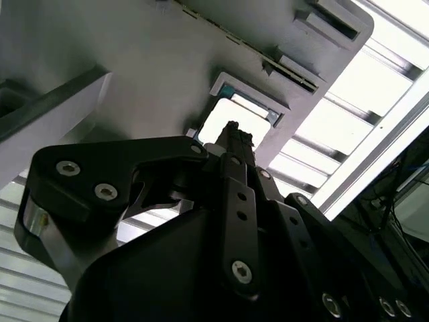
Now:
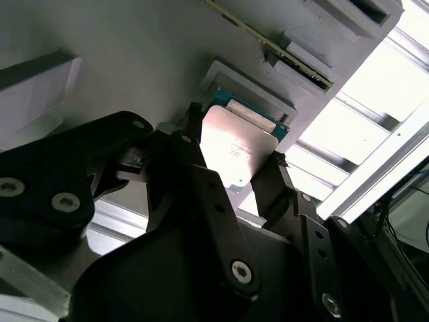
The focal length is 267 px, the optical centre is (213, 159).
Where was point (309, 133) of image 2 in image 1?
[303, 129]
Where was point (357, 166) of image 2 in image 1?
[347, 156]
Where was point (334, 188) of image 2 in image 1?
[328, 176]
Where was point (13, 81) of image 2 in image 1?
[68, 95]
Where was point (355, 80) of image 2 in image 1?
[340, 83]
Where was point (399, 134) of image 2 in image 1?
[381, 127]
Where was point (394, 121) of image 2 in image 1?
[376, 116]
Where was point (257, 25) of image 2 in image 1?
[255, 41]
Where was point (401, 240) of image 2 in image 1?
[409, 234]
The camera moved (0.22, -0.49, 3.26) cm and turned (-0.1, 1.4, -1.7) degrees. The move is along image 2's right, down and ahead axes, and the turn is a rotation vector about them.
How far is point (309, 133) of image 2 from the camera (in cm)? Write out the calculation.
In image 1: (303, 129)
Lens distortion: small
Corrected for the turn = (303, 129) rotated by (0.1, -1.4, 1.7) degrees = (297, 131)
Parallax in x = 297 − 309 = -12 px
Pixels from centre = 297 − 213 = 84 px
Depth = (focal length × move right − pixels from centre × move ahead) / parallax = (267 × 0.22 − 84 × 3.26) / (-12) = (58.74 − 273.84) / (-12) = -215.1 / (-12) = 17.9 cm
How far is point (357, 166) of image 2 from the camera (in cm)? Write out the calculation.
In image 1: (347, 156)
Lens distortion: small
Corrected for the turn = (347, 156) rotated by (0.1, -1.4, 1.7) degrees = (339, 159)
Parallax in x = 339 − 357 = -18 px
Pixels from centre = 339 − 213 = 126 px
Depth = (focal length × move right − pixels from centre × move ahead) / parallax = (267 × 0.22 − 126 × 3.26) / (-18) = (58.74 − 410.76) / (-18) = -352.02 / (-18) = 19.6 cm
